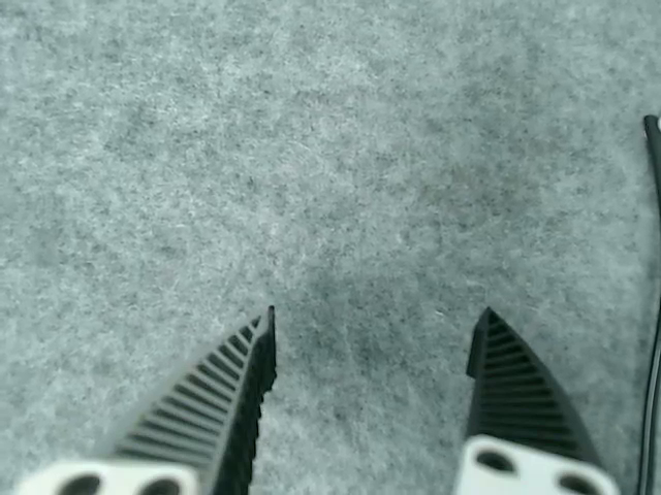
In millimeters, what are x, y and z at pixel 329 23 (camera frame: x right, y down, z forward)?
(1, -77, 161)

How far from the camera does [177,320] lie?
149 mm

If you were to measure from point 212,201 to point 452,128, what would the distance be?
85 millimetres

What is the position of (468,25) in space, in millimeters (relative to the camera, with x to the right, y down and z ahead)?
(49, -78, 165)

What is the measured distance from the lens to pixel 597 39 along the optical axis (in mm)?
168

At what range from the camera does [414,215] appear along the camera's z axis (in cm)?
15.7

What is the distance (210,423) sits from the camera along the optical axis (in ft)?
0.258

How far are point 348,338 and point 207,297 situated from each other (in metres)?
0.048

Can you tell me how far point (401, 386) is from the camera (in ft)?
0.497

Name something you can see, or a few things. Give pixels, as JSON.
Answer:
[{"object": "black cable", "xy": [648, 421]}]

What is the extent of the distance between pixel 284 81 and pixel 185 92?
33 mm

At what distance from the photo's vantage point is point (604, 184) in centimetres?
16.3

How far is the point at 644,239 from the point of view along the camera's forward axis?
0.532 ft

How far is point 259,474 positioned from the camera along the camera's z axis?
146 millimetres

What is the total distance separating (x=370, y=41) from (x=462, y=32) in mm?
33
